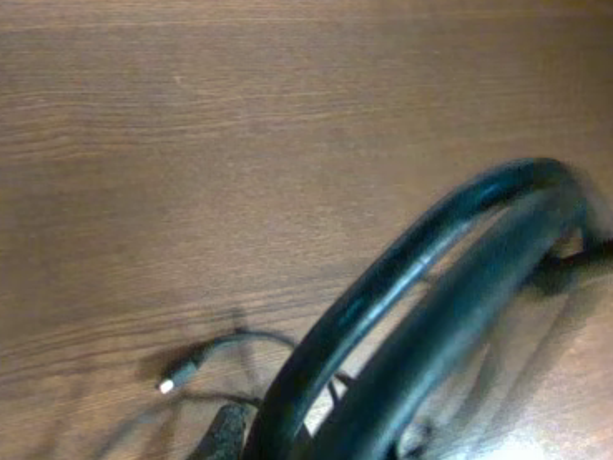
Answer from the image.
In the real scene, the spot at 469,414 and the spot at 303,313 are separated by 7.6 in, point to point.
The spot at 303,313 has a depth from the camera of 18.1 in.
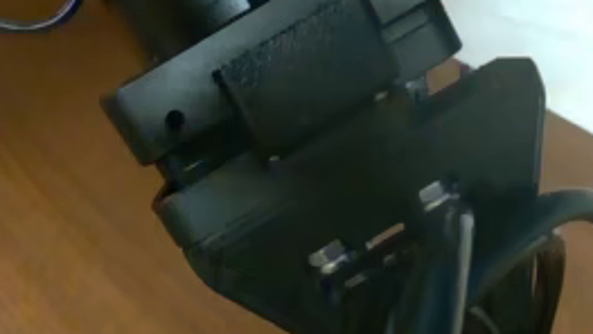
In the real scene, the spot at 361,109 and the spot at 582,59 are separated by 24.0 in, point to point.
The spot at 361,109 has a depth from the camera of 4.7 in.
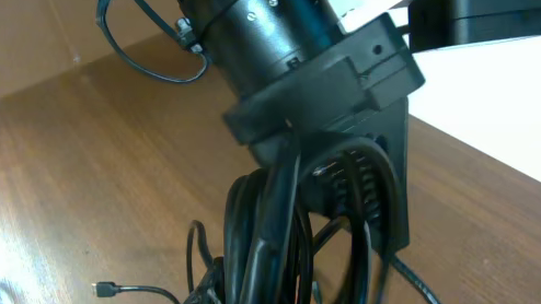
In the real scene, the spot at 279,50 and the spot at 392,25 are separated by 1.6 in, point to point.
The spot at 162,112 has a depth from the camera of 28.8 in.
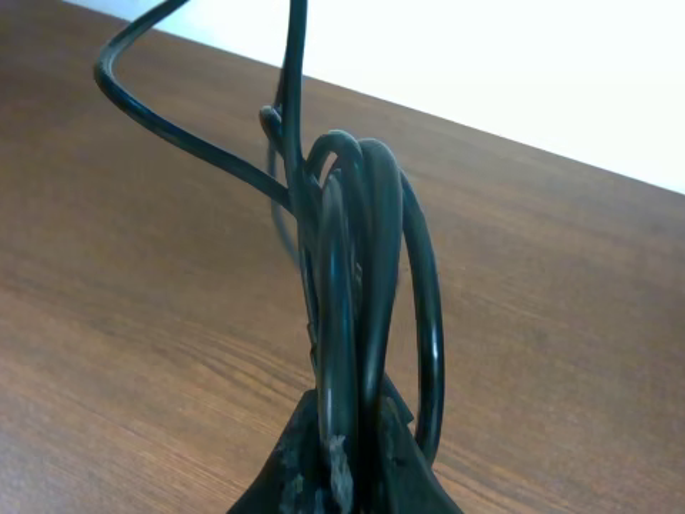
In the real scene, the spot at 393,353 and the spot at 621,124 are separated by 14.8 in, point to point.
The spot at 621,124 has a depth from the camera of 20.5 in.
